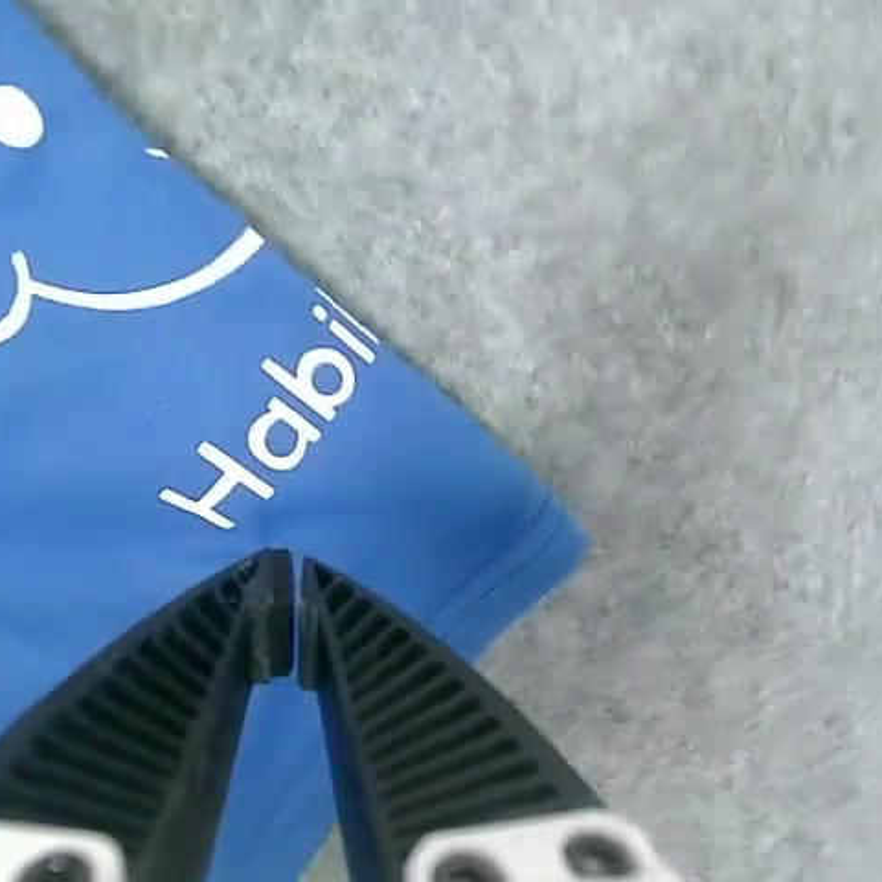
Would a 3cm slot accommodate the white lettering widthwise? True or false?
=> True.
